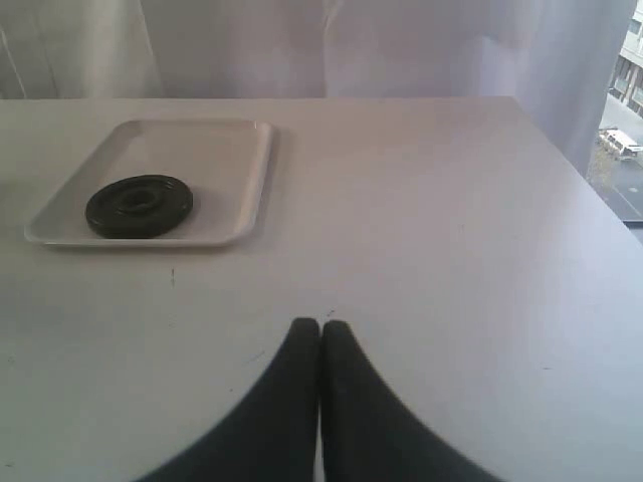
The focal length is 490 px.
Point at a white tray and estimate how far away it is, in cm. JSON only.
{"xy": [219, 158], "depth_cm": 55.1}
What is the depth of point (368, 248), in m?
0.41
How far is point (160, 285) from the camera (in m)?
0.38
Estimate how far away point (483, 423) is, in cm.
27.8
